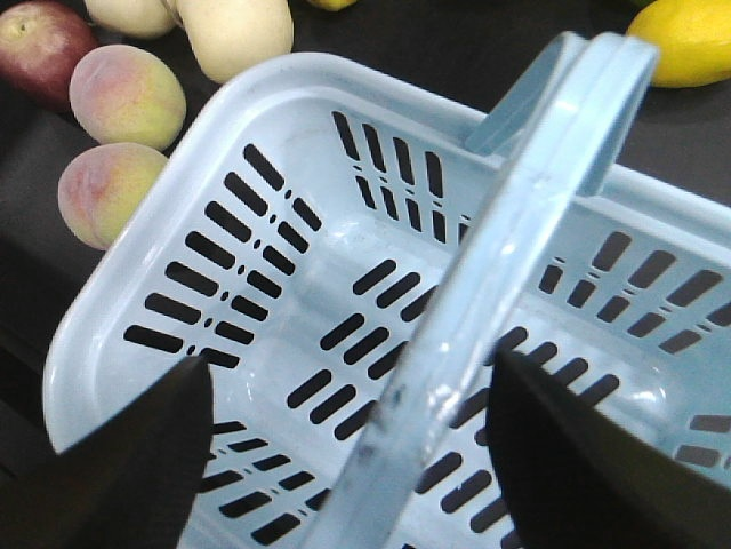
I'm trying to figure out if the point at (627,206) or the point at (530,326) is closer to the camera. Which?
The point at (627,206)
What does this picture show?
An empty plastic basket with a handle sits on a dark surface with several fruits around it, and the dark, blurry gripper fingers are at the bottom.
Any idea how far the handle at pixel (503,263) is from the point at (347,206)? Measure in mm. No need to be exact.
260 millimetres
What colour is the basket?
Light blue
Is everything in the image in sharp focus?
No, the dark gripper fingers in the foreground are blurry.
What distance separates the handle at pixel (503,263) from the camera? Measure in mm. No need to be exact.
106 millimetres
